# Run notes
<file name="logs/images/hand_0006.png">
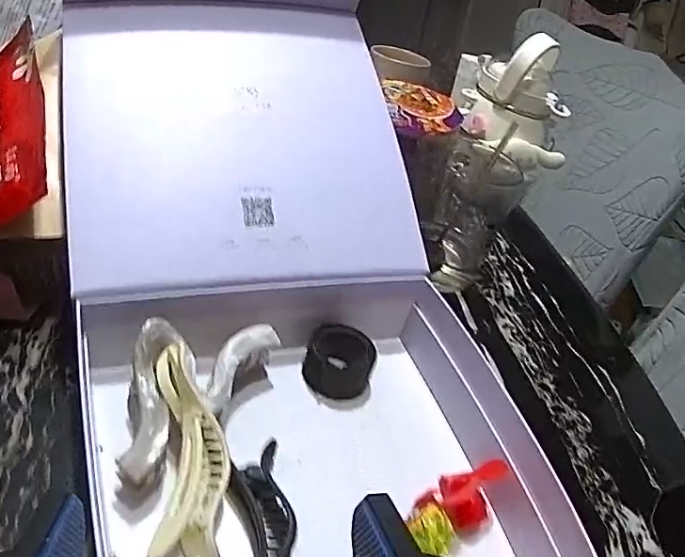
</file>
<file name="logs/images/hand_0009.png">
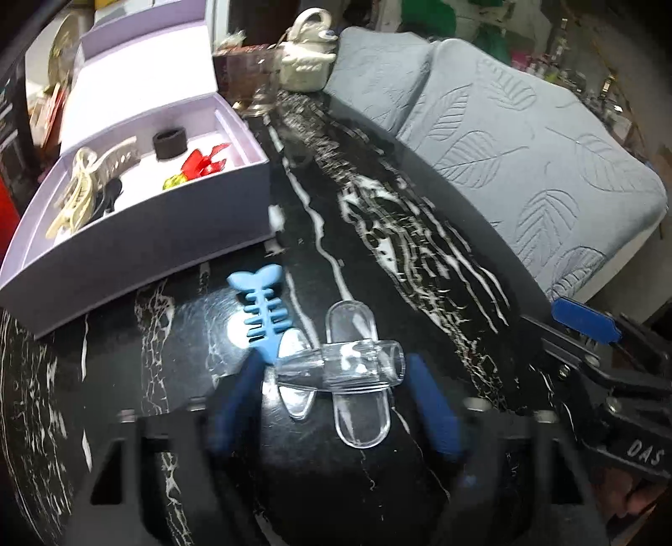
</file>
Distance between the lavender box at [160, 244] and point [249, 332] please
about 0.075m
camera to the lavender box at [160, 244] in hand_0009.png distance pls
about 0.123m
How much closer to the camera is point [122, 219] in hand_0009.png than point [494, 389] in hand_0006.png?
0.222m
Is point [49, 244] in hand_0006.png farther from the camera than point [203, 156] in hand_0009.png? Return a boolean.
true
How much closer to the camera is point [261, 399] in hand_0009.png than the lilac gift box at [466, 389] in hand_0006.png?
0.228m
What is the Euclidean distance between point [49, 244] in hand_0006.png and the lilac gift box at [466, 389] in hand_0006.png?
about 0.262m
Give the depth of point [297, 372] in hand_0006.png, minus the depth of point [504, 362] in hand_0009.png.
0.219m
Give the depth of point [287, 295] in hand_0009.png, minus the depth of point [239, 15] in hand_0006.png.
-0.240m
